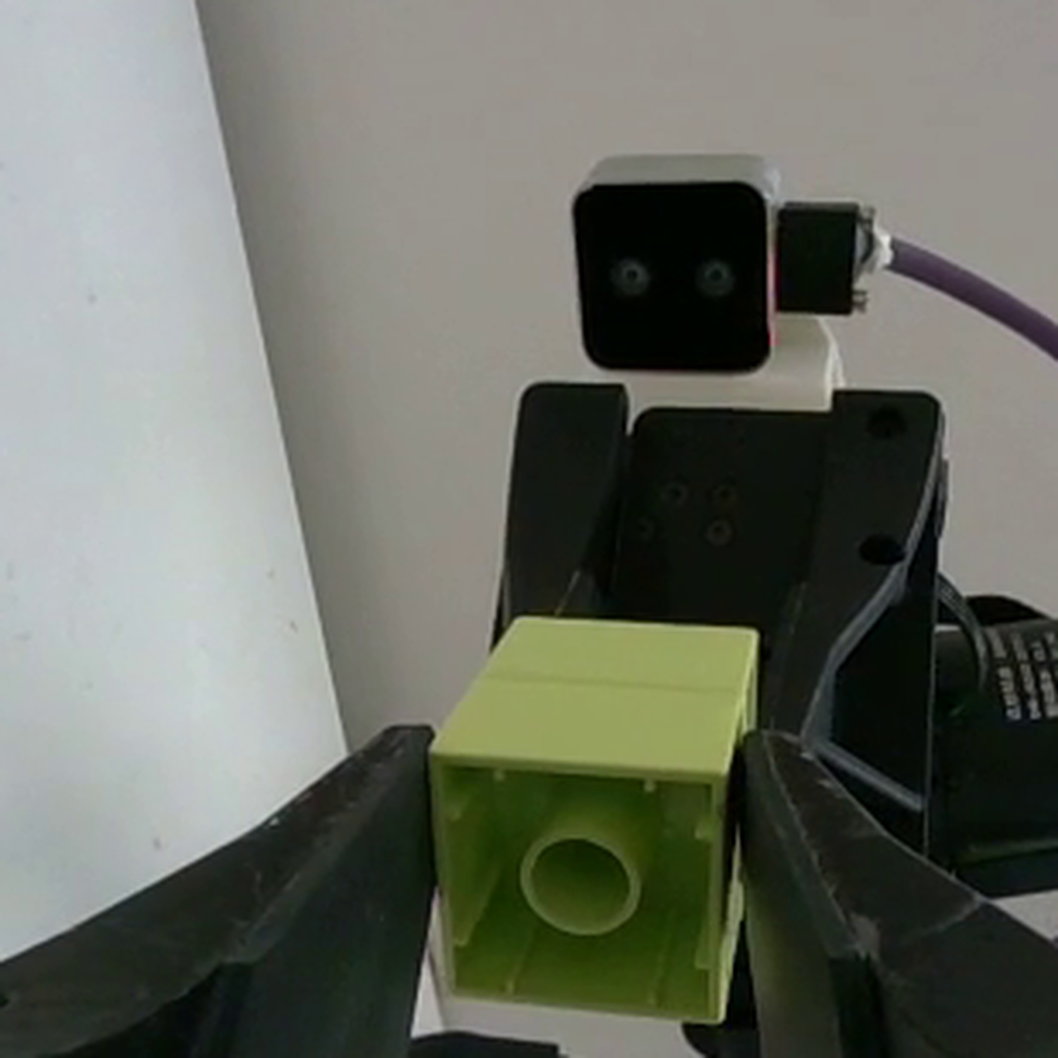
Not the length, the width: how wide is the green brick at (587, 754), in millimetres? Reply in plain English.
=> Somewhere near 30 millimetres.
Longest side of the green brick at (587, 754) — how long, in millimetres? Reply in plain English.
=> About 45 millimetres, I think.
